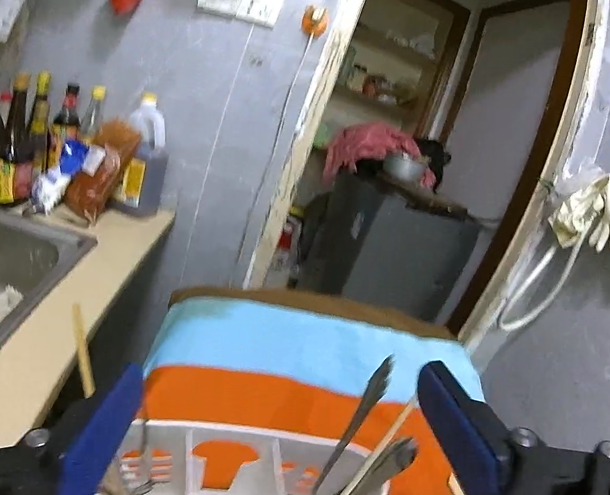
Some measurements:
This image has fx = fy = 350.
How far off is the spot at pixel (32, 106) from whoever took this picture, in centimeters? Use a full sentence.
In camera coordinates, the spot at pixel (32, 106) has a depth of 54.9 centimeters.
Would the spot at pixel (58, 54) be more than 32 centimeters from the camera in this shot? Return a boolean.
True
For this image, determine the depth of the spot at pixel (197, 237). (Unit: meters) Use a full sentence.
Along the camera's viewing axis, the spot at pixel (197, 237) is 0.802 meters out.
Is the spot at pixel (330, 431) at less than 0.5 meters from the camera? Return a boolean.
True
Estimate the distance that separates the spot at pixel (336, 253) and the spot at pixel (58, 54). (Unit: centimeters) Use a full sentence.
The spot at pixel (336, 253) and the spot at pixel (58, 54) sit about 121.1 centimeters from each other.
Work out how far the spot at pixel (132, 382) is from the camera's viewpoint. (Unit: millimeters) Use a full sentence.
The spot at pixel (132, 382) is at a depth of 97 millimeters.
